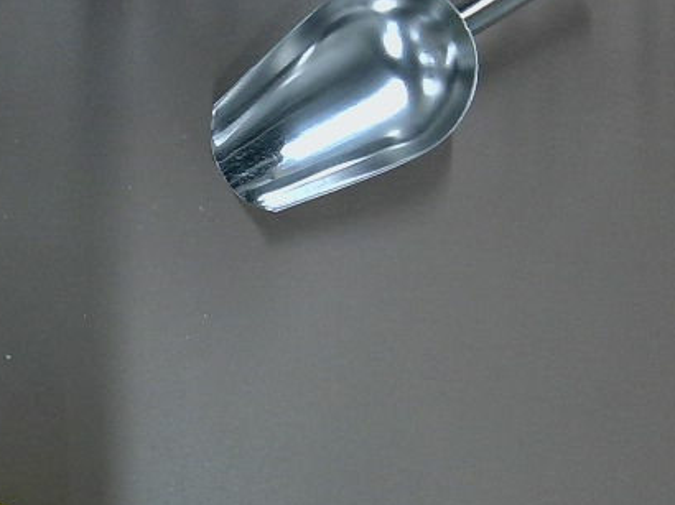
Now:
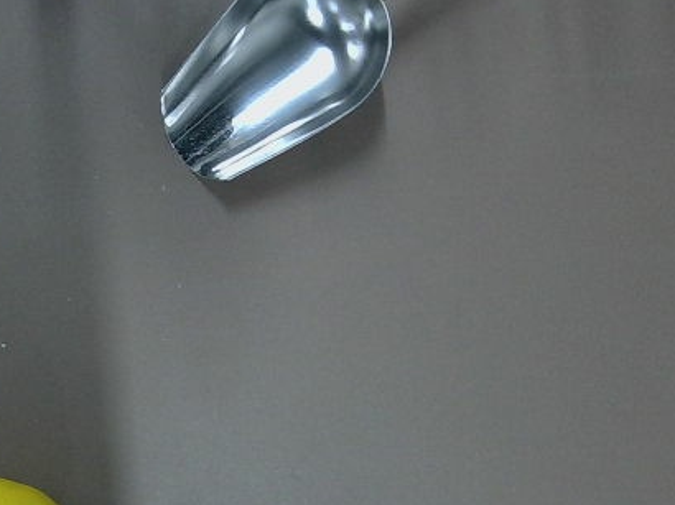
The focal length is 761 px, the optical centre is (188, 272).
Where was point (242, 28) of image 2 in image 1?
[312, 46]
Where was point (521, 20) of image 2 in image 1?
[613, 73]
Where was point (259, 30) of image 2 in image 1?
[330, 51]
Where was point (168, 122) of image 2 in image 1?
[217, 140]
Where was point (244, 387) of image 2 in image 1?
[262, 433]
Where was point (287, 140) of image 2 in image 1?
[345, 176]
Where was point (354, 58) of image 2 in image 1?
[430, 95]
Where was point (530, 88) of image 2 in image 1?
[614, 148]
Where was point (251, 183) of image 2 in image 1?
[298, 215]
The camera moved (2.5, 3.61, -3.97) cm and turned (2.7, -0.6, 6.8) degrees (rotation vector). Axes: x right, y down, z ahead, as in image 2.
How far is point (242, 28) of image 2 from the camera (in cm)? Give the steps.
Match in image 1: (312, 46)
Lens distortion: small
Corrected for the turn = (312, 46) rotated by (-2.7, 0.6, -6.8) degrees = (293, 71)
Shift in x = 293 - 242 = 51 px
Pixels from centre = 293 - 188 = 105 px
Depth = (focal length * move right - pixels from centre * move ahead) / shift = (761 * 2.5 - 105 * (-3.97)) / 51 = (1902.5 - (-416.85)) / 51 = 2319.35 / 51 = 45.5 cm
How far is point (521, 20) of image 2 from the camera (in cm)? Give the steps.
Match in image 1: (613, 73)
Lens distortion: small
Corrected for the turn = (613, 73) rotated by (-2.7, 0.6, -6.8) degrees = (594, 61)
Shift in x = 594 - 521 = 73 px
Pixels from centre = 594 - 188 = 406 px
Depth = (focal length * move right - pixels from centre * move ahead) / shift = (761 * 2.5 - 406 * (-3.97)) / 73 = (1902.5 - (-1611.82)) / 73 = 3514.32 / 73 = 48.1 cm
